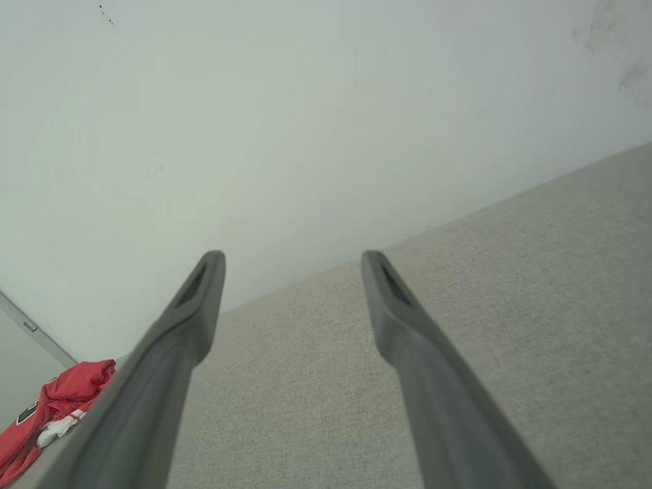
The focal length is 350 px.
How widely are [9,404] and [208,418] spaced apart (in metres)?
0.81

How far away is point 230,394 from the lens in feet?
1.16

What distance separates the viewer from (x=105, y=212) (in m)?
0.68

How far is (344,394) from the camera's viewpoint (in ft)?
0.95

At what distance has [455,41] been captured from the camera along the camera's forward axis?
20.26 inches

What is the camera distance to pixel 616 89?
52.8 centimetres

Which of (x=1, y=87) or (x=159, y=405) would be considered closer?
(x=159, y=405)

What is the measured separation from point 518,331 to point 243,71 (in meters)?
0.53

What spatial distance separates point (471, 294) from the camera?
32.0 centimetres

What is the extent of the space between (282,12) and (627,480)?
616mm

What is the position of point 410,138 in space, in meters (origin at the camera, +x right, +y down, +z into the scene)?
(0.139, -0.177, 0.579)

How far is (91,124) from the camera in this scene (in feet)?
1.97

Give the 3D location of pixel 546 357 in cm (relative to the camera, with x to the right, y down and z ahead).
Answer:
(14.7, 7.6, 24.2)

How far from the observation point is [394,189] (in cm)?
61.8

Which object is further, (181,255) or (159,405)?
(181,255)

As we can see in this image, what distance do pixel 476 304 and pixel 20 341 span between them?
1103 mm

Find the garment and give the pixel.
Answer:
(36,427)

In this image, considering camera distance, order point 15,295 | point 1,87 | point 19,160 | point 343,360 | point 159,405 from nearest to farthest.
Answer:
point 159,405 → point 343,360 → point 1,87 → point 19,160 → point 15,295
